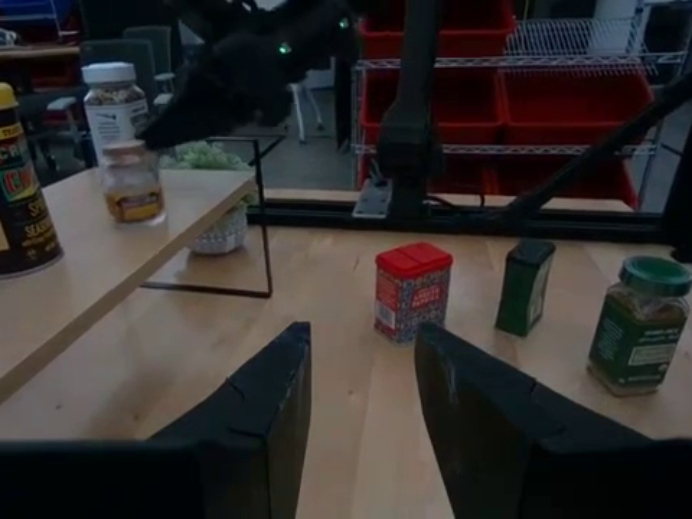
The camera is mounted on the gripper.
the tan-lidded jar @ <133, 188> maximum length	6 cm
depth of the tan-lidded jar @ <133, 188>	34 cm
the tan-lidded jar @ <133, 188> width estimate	4 cm
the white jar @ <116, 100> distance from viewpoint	41 cm
